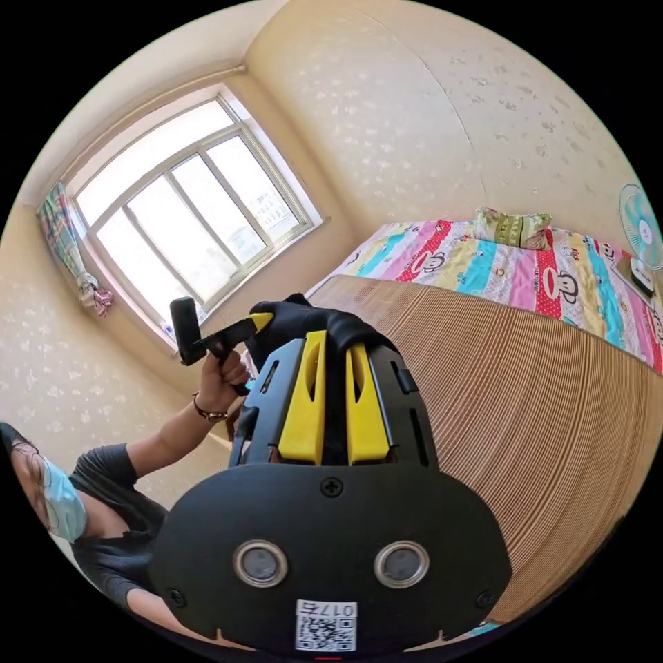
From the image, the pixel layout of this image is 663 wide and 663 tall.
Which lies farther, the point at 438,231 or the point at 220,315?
the point at 220,315

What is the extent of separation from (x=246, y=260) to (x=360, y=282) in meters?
1.569

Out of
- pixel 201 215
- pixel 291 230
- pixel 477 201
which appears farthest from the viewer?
pixel 291 230

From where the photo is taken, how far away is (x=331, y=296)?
4.959 feet

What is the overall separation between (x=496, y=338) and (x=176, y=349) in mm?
2746

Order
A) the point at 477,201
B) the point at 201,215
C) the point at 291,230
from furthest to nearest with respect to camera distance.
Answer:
the point at 291,230, the point at 201,215, the point at 477,201

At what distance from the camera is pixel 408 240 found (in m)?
1.545

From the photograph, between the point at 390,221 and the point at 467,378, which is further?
the point at 390,221

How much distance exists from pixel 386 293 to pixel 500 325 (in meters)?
0.694

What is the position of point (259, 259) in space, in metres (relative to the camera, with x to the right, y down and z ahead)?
(-0.856, -1.003, 2.215)

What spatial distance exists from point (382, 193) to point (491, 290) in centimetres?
168.9

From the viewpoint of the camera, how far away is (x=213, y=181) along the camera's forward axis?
1.609m

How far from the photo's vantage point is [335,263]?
100.45 inches

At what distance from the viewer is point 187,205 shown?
1.552 m

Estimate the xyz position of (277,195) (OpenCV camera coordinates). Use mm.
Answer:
(-665, -1915, 2111)

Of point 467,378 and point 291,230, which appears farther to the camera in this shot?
point 291,230

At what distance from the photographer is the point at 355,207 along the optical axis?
219.4cm

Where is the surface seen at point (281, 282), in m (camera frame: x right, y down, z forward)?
(-0.579, -0.717, 2.309)

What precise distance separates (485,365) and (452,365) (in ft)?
0.433

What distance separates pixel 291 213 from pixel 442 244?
1988mm

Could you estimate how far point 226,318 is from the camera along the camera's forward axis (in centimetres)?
209.6

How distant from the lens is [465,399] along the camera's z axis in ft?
1.808

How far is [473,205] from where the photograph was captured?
1.142 metres
